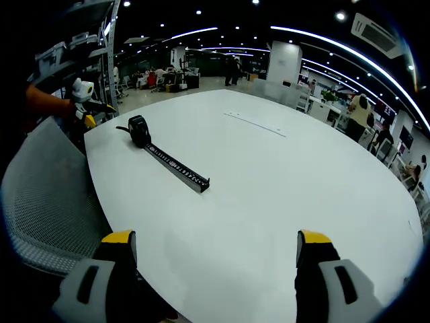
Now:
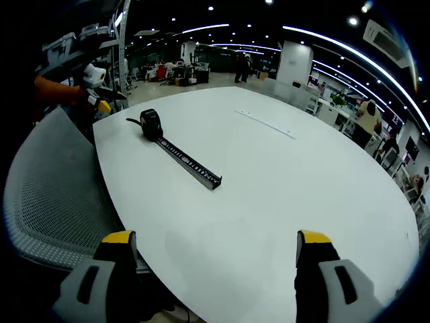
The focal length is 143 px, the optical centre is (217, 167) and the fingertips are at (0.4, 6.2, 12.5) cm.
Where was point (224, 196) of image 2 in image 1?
[215, 199]
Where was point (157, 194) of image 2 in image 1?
[146, 199]
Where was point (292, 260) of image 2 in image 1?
[293, 259]
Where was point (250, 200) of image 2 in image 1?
[241, 201]
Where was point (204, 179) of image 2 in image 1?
[192, 182]
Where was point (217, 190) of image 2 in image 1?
[206, 193]
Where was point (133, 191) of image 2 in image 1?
[123, 198]
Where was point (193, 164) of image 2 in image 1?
[180, 168]
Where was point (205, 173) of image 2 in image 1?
[193, 177]
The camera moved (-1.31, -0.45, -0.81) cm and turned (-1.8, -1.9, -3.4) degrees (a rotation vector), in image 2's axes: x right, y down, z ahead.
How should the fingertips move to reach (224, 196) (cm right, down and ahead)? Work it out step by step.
In image 1: (215, 199)
Lens distortion: small
Corrected for the turn = (215, 199) rotated by (1.8, 1.9, 3.4) degrees = (218, 194)
Disparity in x = 218 − 224 = -6 px, too small to triangulate
Depth ≈ 27.4 cm
Right of the camera = (x − centre x) × depth / focal length = (224 − 217) × 27.4 / 143 = 1.3 cm
Down from the camera = (y − centre y) × depth / focal length = (196 − 167) × 27.4 / 143 = 5.6 cm
From the fingertips = (right, down, depth) − fingertips = (1.3, 5.6, 27.4) − (0.4, 6.2, 12.5) = (0.9, -0.6, 14.9) cm
Between the fingers? no
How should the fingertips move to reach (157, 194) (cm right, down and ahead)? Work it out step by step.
In image 1: (146, 199)
Lens distortion: too large to triangulate
Depth ≈ 25.9 cm
Right of the camera ≈ -11.8 cm
Down from the camera ≈ 5.3 cm
From the fingertips = (right, down, depth) − fingertips = (-11.8, 5.3, 25.9) − (0.4, 6.2, 12.5) = (-12.2, -0.9, 13.4) cm
Between the fingers? no
